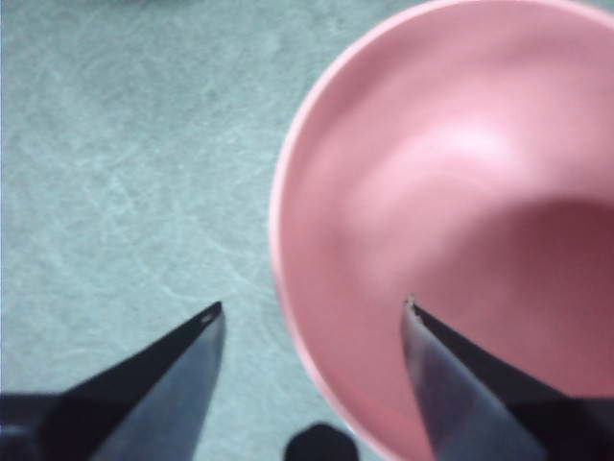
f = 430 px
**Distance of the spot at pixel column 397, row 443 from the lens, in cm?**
14.2cm

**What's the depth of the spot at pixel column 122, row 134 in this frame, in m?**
0.207m

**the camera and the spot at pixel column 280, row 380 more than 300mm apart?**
Nope

